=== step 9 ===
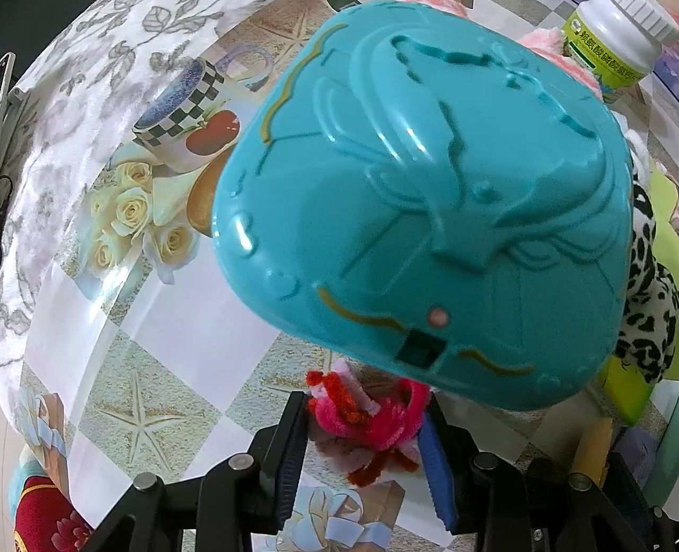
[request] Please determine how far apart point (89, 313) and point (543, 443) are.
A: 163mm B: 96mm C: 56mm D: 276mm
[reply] D
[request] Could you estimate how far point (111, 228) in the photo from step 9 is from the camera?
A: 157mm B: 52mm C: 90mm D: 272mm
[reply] A
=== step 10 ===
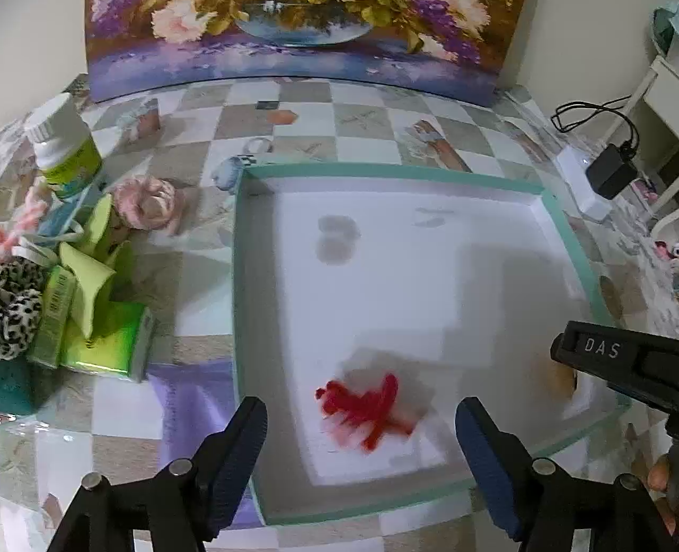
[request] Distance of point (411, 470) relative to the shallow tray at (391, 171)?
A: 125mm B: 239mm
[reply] B
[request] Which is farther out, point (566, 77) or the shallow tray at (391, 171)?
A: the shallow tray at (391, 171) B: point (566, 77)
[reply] B
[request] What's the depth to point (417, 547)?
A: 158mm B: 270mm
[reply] A
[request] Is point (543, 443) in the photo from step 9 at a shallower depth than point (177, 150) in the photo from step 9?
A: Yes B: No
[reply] A
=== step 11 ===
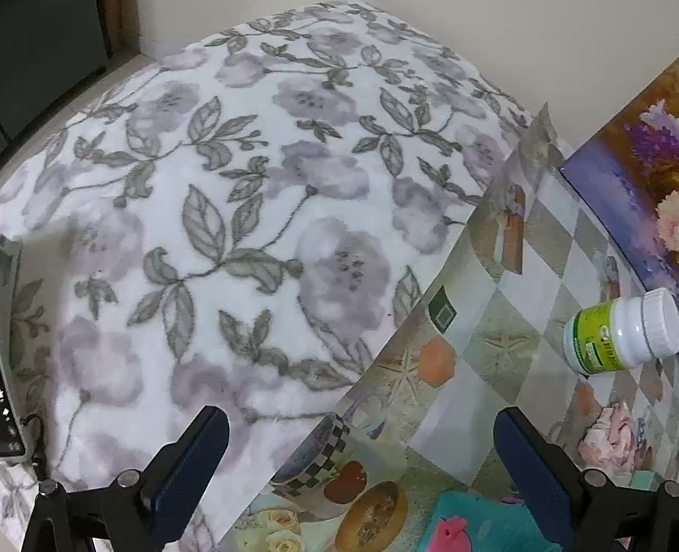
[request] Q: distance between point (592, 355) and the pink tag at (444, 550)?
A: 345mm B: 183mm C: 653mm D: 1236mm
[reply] B
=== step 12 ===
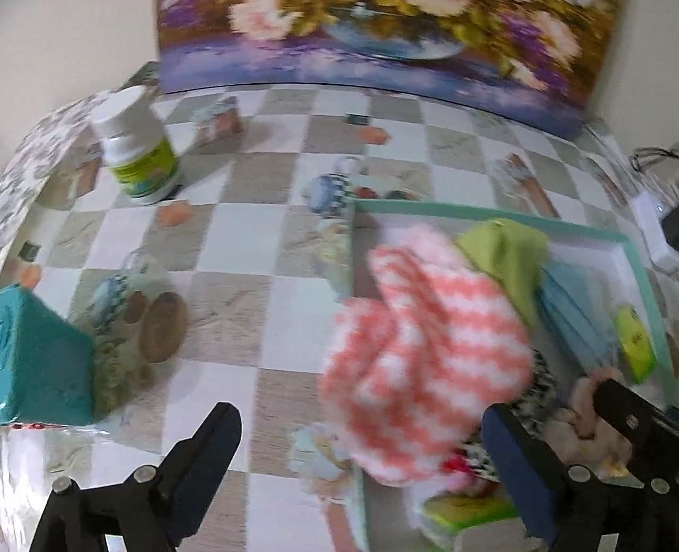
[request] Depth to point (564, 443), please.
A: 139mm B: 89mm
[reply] A
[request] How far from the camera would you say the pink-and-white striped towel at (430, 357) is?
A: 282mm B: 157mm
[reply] B
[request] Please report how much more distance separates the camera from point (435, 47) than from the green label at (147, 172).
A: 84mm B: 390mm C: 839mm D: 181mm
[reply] A
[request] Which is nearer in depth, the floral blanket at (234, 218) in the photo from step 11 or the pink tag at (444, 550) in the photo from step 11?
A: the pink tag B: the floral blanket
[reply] A
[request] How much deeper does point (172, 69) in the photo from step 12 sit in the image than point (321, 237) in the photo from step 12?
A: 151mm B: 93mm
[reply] B
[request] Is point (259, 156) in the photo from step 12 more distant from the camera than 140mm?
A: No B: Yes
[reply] B
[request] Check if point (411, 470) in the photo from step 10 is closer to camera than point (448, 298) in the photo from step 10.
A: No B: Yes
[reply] B
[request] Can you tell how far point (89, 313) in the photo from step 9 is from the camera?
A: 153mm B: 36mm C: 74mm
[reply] A
